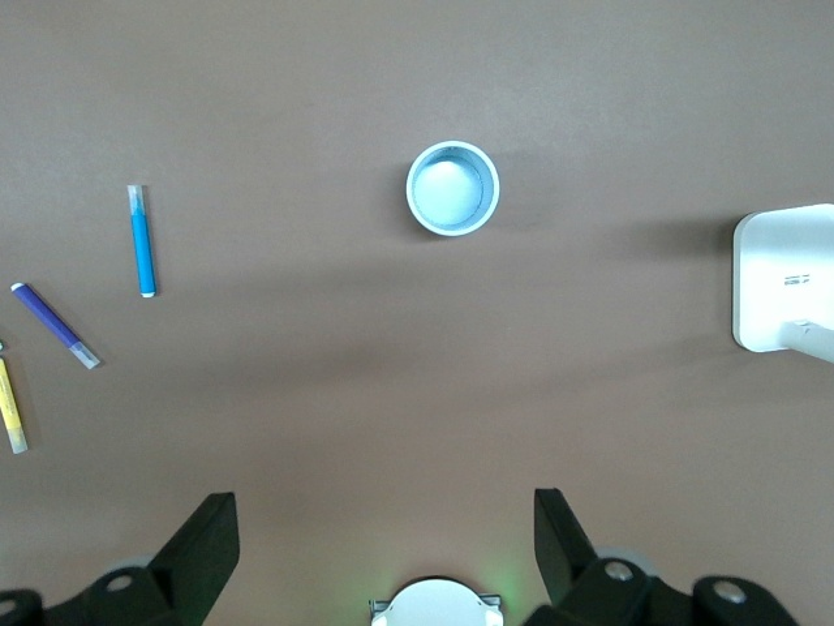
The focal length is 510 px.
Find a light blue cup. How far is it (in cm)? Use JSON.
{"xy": [452, 188], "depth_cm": 55.8}
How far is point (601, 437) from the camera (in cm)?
65.4
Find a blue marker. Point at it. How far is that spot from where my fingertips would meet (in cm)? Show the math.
Where the fingertips would meet: at (386, 498), depth ≈ 16.4 cm
Blue marker: at (134, 189), depth ≈ 58.1 cm
Forward = object depth - fingertip depth = 58.1 - 16.4 = 41.7 cm
Right of the fingertips ≈ -32.0 cm
Down from the fingertips ≈ -20.5 cm
Straight-line distance = √(forward² + right² + down²) = √(41.7² + (-32.0)² + (-20.5)²) = 56.4 cm
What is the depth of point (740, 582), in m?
0.096
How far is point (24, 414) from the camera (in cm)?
65.8
